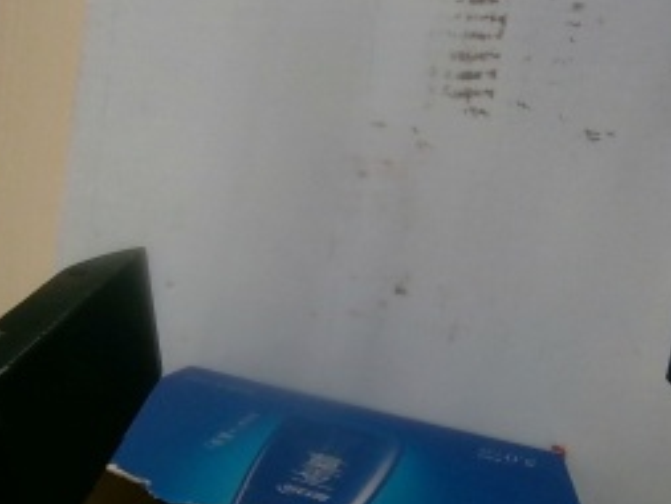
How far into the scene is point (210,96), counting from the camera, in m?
~0.382 metres

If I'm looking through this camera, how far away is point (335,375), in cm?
~37.0 centimetres

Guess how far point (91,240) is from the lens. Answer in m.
~0.408 metres

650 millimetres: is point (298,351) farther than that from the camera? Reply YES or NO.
NO

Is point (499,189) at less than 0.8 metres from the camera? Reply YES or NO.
YES

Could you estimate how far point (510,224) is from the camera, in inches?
~13.4 inches

